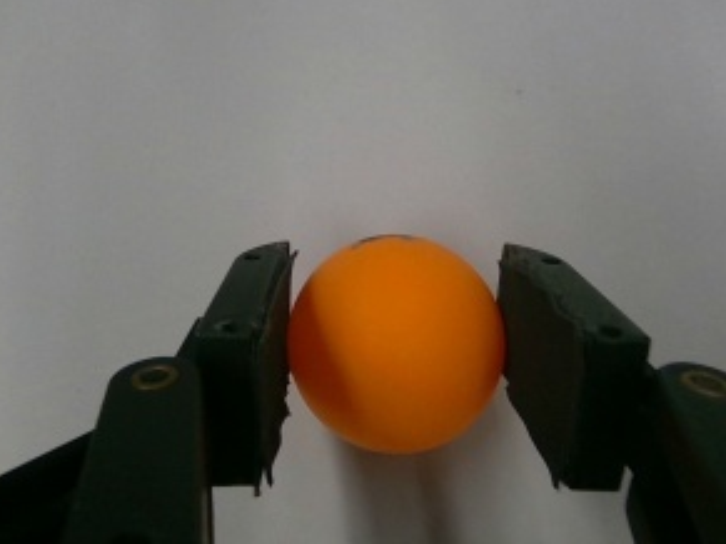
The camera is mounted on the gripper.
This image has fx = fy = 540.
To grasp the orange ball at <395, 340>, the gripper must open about 0.032 m.
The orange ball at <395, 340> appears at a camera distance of 0.073 m.
